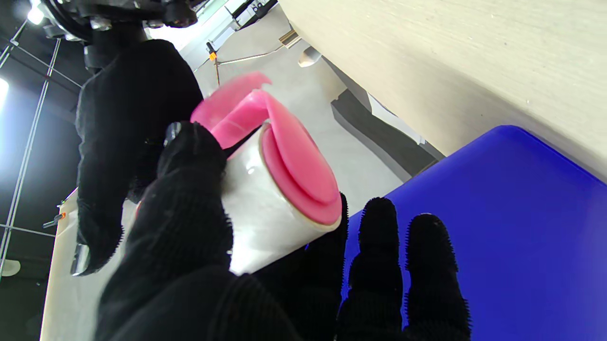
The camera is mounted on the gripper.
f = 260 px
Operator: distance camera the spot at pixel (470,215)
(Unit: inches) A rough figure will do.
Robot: 9 inches
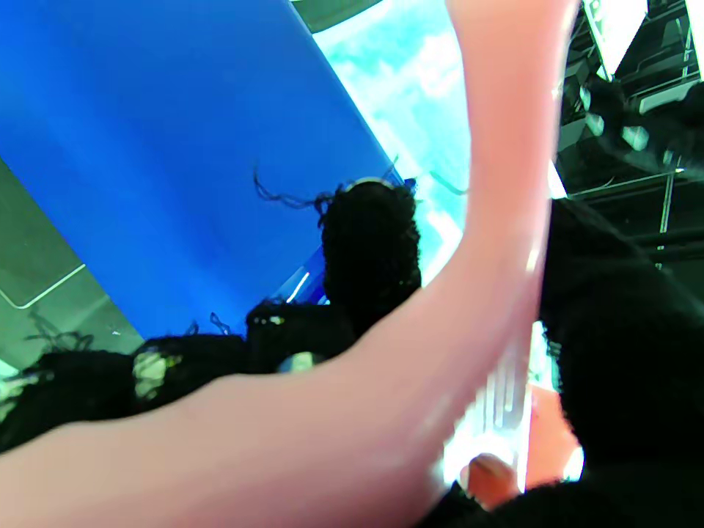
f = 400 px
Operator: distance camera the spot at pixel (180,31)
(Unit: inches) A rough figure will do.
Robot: 8 inches
